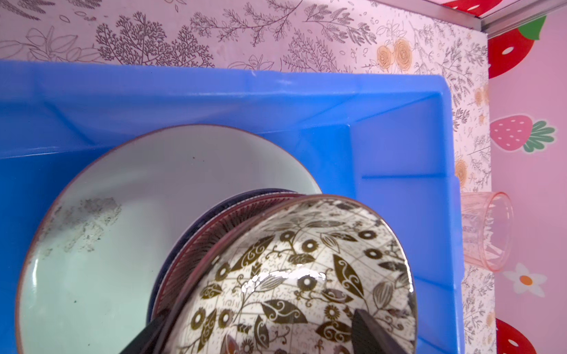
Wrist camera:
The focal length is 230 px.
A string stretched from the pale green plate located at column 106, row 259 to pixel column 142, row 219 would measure 2.8 cm.
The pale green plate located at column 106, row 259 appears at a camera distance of 12.5 cm.
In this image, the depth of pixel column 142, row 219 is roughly 13.5 cm.
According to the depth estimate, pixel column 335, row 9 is 27.4 cm from the camera.
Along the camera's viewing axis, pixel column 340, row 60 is 27.7 cm out.
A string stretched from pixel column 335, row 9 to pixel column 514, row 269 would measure 61.7 cm.
